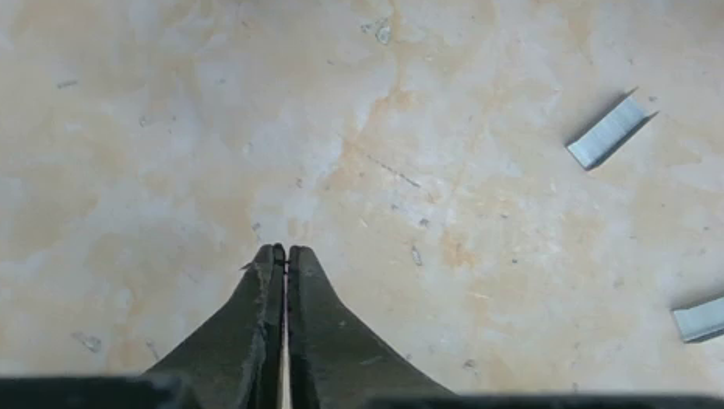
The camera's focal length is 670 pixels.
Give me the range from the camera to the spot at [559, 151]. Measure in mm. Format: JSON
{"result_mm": 266}
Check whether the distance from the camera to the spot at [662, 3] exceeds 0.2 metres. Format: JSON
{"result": true}
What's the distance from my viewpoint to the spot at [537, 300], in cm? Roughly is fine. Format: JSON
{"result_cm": 25}
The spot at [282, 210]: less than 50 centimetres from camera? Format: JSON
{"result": true}
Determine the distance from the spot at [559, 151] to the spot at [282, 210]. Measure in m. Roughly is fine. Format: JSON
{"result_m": 0.11}
